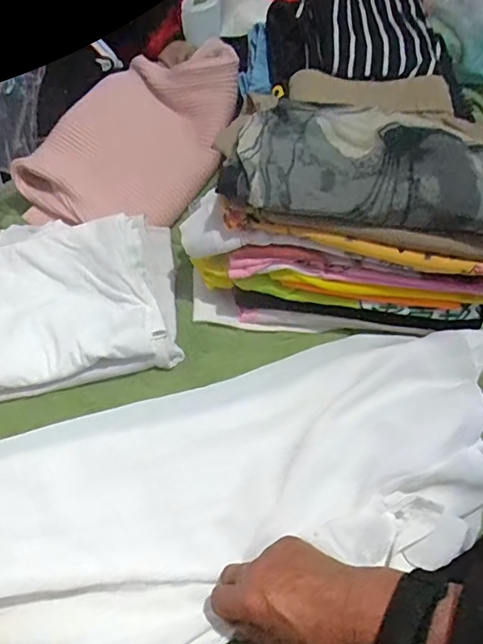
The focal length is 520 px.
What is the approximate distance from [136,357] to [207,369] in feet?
0.245

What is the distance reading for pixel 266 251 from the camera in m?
0.491

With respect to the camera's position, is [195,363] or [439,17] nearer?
[195,363]

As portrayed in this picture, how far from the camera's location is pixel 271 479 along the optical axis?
0.444 m

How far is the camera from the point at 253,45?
680mm

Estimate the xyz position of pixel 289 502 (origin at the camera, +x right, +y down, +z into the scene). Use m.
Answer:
(0.040, 0.153, 0.437)

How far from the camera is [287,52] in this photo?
62.1 cm

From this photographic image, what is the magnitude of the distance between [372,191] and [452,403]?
8.27 inches

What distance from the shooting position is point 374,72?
55.5 cm

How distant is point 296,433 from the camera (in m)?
0.457

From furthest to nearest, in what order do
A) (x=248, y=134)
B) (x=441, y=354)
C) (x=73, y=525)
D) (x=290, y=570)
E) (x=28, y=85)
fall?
1. (x=28, y=85)
2. (x=441, y=354)
3. (x=248, y=134)
4. (x=73, y=525)
5. (x=290, y=570)

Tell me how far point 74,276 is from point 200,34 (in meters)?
0.508

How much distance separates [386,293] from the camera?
515mm

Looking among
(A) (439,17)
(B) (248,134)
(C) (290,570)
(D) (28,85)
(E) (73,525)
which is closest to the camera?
(C) (290,570)

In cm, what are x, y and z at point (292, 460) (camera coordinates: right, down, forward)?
(4.4, 12.1, 45.0)

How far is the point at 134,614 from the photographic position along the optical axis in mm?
390

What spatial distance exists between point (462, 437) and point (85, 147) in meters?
0.525

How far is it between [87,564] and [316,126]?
408 millimetres

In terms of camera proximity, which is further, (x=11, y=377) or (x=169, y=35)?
(x=169, y=35)

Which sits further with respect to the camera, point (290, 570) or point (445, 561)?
point (445, 561)

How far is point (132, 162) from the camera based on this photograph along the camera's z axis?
0.638m

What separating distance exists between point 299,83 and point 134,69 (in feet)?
0.936

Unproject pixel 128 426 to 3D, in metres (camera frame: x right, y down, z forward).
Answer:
(-0.101, 0.094, 0.464)
